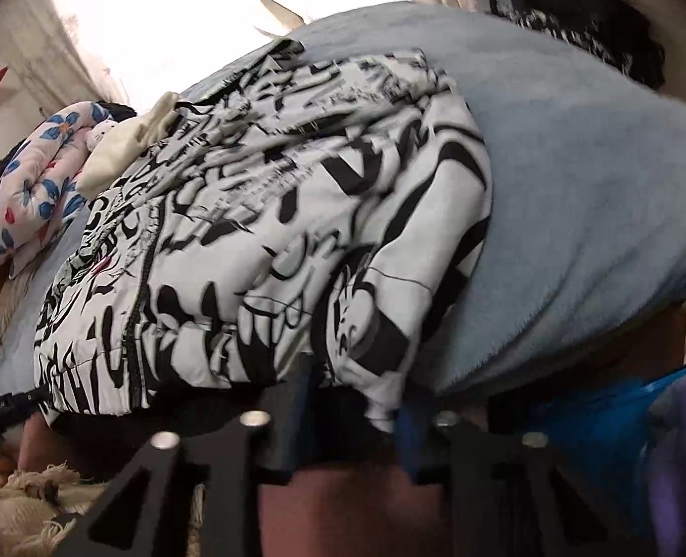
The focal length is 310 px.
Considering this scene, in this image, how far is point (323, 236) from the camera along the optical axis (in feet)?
0.453

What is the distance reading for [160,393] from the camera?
0.141 m

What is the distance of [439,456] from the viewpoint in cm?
6.3

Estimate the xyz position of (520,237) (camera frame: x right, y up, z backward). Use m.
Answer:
(0.080, 0.019, -0.120)

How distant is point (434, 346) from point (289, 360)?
0.061 metres

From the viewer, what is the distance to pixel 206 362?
0.130 m

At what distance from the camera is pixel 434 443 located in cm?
6.8

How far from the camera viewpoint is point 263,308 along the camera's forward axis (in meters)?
0.131

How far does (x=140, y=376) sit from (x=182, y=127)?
564 millimetres

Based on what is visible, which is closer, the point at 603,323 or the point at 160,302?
the point at 603,323

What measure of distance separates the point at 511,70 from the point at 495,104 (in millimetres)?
134

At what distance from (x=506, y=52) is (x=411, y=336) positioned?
1.467 ft

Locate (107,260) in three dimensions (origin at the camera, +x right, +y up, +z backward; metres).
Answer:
(-0.312, 0.025, -0.312)

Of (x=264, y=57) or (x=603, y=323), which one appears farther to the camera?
(x=264, y=57)

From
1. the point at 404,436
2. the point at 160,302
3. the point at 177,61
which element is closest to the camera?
the point at 404,436

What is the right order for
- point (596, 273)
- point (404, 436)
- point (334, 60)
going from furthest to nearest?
point (334, 60)
point (596, 273)
point (404, 436)

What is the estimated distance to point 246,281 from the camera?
139 millimetres

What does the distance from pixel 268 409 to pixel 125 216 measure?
0.404 m

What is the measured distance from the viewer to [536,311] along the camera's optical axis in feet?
0.348

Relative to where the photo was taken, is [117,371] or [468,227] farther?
[117,371]

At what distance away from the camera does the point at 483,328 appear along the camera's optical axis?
0.372ft

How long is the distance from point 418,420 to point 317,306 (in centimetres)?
6.5

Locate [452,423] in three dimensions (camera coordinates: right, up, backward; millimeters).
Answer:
(30, -40, -74)
